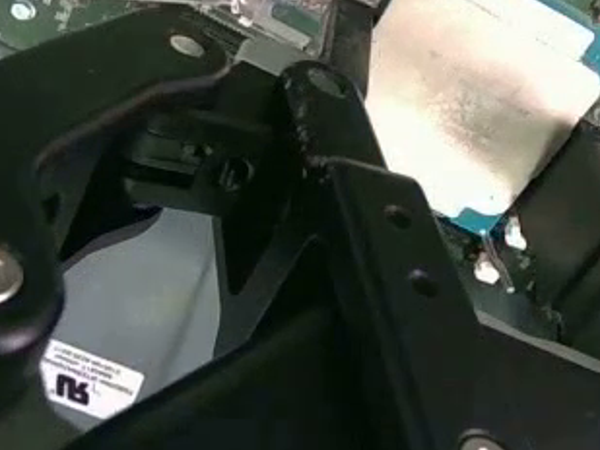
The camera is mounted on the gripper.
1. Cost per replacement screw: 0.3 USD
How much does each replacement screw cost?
Each replacement screw costs 0.3 USD.
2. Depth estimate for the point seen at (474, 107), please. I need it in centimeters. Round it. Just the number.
14
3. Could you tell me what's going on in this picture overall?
This is a close-up dominated by black mechanical parts, probably a gripper, held over some electronics. Green circuit board shows along the top, and a pale, flat, squarish piece with blue-green edges sits at the upper right. At the lower left, a grey surface carries a white printed label.
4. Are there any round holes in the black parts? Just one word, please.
Yes
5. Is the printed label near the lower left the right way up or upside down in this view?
It appears upside down in this view.
